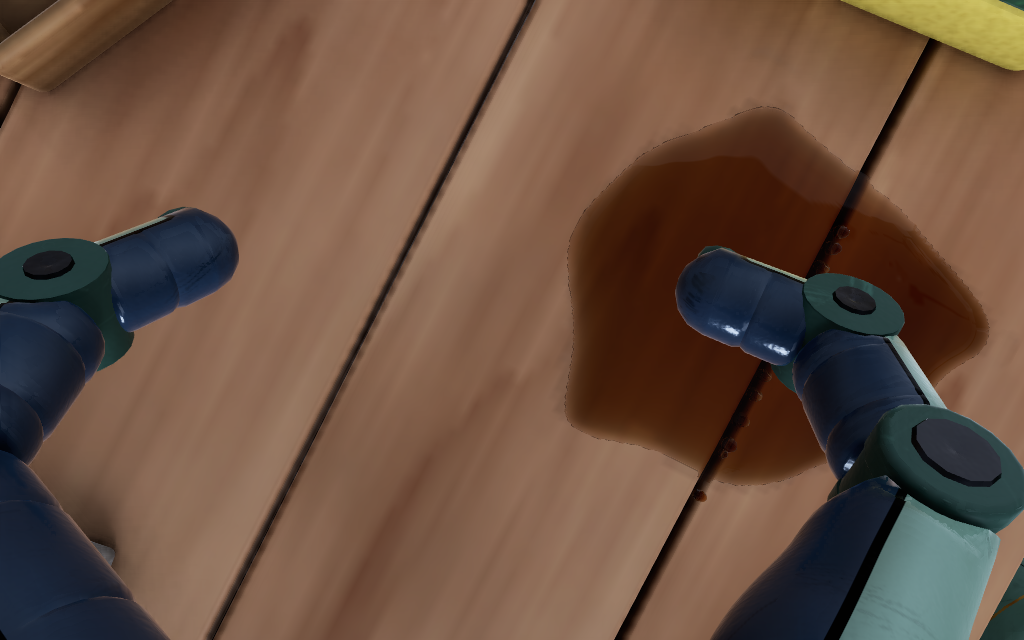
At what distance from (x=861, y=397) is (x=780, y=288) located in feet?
0.055

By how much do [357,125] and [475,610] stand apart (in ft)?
0.415

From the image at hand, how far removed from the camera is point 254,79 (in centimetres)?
16.1

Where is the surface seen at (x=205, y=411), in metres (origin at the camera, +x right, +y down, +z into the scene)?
(-0.075, 0.022, 0.166)

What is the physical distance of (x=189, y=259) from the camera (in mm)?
76

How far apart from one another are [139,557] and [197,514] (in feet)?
0.058

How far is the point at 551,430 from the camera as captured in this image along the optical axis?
0.174 metres

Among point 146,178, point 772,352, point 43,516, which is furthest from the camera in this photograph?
point 146,178

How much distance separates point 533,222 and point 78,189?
108 millimetres

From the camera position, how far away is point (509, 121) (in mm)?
167

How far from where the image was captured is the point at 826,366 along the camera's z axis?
0.072 m

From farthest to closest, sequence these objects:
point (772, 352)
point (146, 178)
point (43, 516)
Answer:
point (146, 178)
point (772, 352)
point (43, 516)

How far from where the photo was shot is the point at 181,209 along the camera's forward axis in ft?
0.264

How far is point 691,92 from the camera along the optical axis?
0.560 feet

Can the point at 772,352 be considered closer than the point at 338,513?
Yes

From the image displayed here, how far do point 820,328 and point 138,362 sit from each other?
15.3 centimetres

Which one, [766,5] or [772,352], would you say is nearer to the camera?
[772,352]

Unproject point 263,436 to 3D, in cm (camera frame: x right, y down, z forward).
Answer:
(-6.2, 2.9, 16.8)

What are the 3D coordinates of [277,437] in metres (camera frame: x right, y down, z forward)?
(-0.058, 0.029, 0.168)

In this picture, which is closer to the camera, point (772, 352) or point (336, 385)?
point (772, 352)

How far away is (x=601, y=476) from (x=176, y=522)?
0.351ft

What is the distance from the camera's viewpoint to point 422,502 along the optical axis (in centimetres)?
17.3

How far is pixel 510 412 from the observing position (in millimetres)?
173
